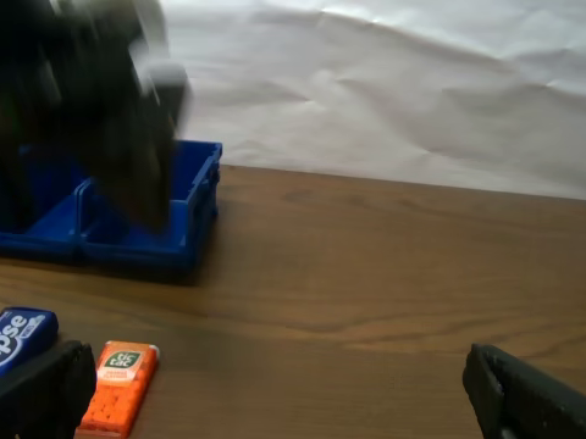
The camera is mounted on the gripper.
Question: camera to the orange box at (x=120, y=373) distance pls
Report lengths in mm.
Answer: 258 mm

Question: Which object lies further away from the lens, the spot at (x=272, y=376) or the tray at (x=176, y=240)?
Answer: the tray at (x=176, y=240)

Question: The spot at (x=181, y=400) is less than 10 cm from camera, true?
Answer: no

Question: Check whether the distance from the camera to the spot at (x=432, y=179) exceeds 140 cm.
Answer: no

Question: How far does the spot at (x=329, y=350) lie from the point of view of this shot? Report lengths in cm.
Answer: 31.4 cm

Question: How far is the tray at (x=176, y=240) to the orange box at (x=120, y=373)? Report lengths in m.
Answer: 0.129 m

